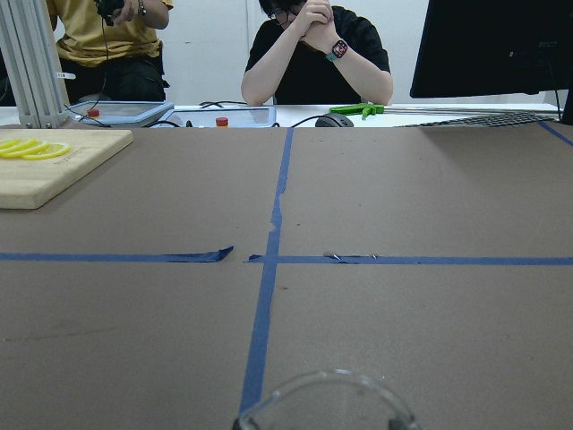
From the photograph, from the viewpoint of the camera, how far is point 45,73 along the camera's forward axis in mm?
628

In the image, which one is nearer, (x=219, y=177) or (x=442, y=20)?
(x=219, y=177)

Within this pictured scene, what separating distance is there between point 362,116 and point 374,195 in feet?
2.575

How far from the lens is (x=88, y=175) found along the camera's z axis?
0.494m

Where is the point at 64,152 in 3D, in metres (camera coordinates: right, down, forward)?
(-0.276, -0.075, 0.513)

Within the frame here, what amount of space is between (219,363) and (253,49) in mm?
1306

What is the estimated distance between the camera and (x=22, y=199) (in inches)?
15.88

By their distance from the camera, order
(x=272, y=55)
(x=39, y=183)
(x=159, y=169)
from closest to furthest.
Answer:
(x=39, y=183) < (x=159, y=169) < (x=272, y=55)

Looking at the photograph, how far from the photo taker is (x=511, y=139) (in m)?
0.613

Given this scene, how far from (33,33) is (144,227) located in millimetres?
434

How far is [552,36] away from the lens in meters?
0.724

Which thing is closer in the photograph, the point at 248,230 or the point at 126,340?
the point at 126,340

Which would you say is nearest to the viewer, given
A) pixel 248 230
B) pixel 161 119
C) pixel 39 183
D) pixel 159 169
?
pixel 248 230

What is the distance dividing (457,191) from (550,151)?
21.9cm

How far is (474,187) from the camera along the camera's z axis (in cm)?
45.1

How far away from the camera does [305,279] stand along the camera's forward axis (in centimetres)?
29.9

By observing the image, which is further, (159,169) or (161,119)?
(161,119)

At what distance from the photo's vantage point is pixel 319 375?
216 millimetres

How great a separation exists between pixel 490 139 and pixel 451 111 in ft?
2.094

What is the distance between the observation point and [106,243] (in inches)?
13.77

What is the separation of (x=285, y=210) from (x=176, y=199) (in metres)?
0.115

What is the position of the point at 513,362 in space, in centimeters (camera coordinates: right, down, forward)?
(12.5, 8.2, 22.8)

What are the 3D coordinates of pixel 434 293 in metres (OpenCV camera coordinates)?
(0.101, 0.055, 0.284)
